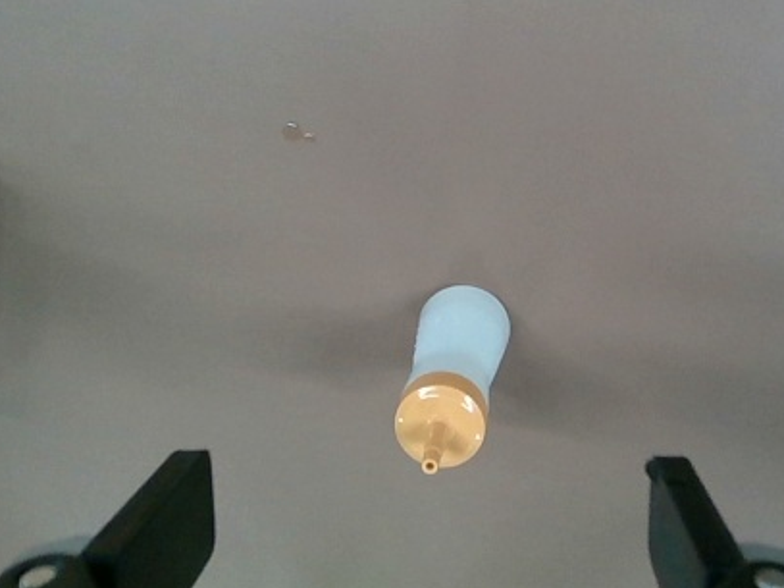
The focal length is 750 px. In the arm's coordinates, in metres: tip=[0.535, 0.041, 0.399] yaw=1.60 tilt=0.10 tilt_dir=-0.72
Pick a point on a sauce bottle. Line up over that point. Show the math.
Sauce bottle: at (449, 382)
Spot straight below the gripper: (504, 177)
Error right in the image: about -0.027 m
Error up in the image: about -0.097 m
Image right, in the arm's axes = (cos(yaw), sin(yaw)) = (cos(1.60), sin(1.60)) = (-0.029, 1.000)
Image up, in the arm's axes = (-sin(yaw), cos(yaw)) = (-1.000, -0.029)
Move = error right * image right + error up * image up = -0.027 * (-0.029, 1.000) + (-0.097) * (-1.000, -0.029) = (0.098, -0.024) m
New position = tip + move = (0.535, 0.041) + (0.098, -0.024) = (0.633, 0.017) m
Length of the move = sqrt(0.098^2 + (-0.024)^2) = 0.101 m
Lined up before moving (within 0.02 m)? 0.101 >= 0.02, so no
